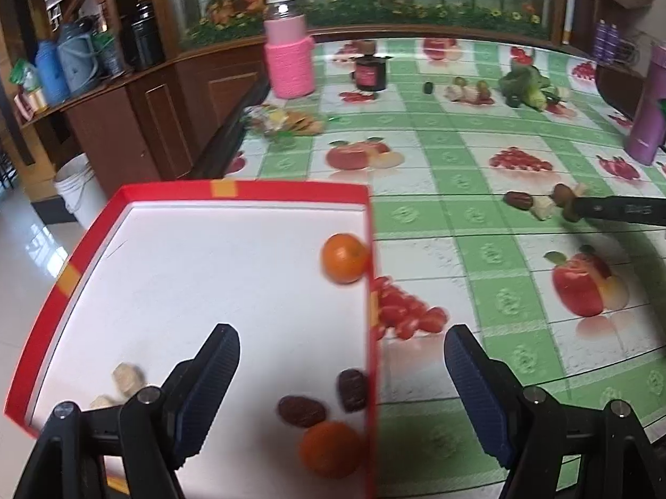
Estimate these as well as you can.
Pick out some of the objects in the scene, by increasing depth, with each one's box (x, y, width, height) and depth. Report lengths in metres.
- orange fruit: [299, 421, 65, 58]; 0.136 m
- dried red date: [277, 395, 50, 33]; 0.166 m
- dried red date: [337, 368, 31, 45]; 0.174 m
- orange fruit: [321, 233, 48, 51]; 0.224 m
- dried red date: [503, 191, 31, 20]; 0.288 m
- green broccoli: [498, 63, 55, 47]; 0.467 m
- white bucket: [54, 154, 53, 75]; 1.306 m

